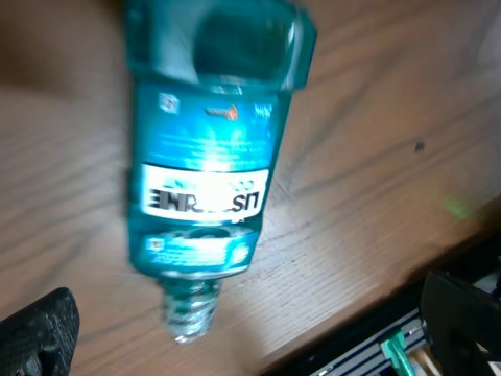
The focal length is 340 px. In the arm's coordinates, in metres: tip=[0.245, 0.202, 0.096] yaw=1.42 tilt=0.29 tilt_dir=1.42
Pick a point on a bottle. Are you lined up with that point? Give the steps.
Bottle: pixel (207, 179)
Going straight down, the gripper lands at: (197, 201)
Gap right in the image ~ 0.004 m
Gap up in the image ~ 0.011 m
Image right, in the arm's axes = (cos(yaw), sin(yaw)) = (cos(1.42), sin(1.42)) = (0.150, 0.989)
Image up, in the arm's axes = (-sin(yaw), cos(yaw)) = (-0.989, 0.150)
Move = gap right * image right + gap up * image up = 0.004 * (0.150, 0.989) + 0.011 * (-0.989, 0.150) = (-0.010, 0.006) m
New position = tip + move = (0.245, 0.202) + (-0.010, 0.006) = (0.235, 0.208) m
Length of the move = sqrt((-0.010)**2 + 0.006**2) = 0.012 m
Lined up (within 0.02 m)? 0.012 < 0.02, so yes
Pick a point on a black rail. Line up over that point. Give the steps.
Black rail: pixel (494, 260)
Going straight down, the gripper lands at: (197, 201)
Gap right in the image ~ 0.255 m
Gap up in the image ~ -0.105 m
Image right, in the arm's axes = (cos(yaw), sin(yaw)) = (cos(1.42), sin(1.42)) = (0.150, 0.989)
Image up, in the arm's axes = (-sin(yaw), cos(yaw)) = (-0.989, 0.150)
Move = gap right * image right + gap up * image up = 0.255 * (0.150, 0.989) + (-0.105) * (-0.989, 0.150) = (0.142, 0.236) m
New position = tip + move = (0.245, 0.202) + (0.142, 0.236) = (0.387, 0.438) m
Length of the move = sqrt(0.142**2 + 0.236**2) = 0.275 m
Lined up to begin with (within 0.02 m)? 0.275 >= 0.02, so no
